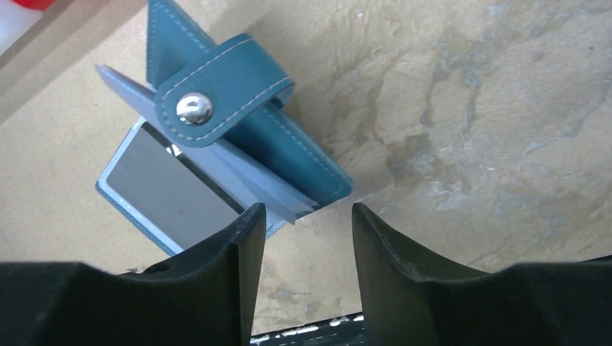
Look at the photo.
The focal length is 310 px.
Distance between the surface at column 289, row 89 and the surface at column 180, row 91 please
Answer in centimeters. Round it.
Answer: 4 cm.
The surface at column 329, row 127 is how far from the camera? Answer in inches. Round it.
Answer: 6 in.
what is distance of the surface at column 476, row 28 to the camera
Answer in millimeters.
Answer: 131 mm.
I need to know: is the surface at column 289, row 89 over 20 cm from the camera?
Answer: No.
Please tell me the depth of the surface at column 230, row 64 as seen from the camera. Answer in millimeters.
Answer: 94 mm.
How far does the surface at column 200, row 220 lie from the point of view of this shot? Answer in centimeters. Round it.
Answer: 19 cm.
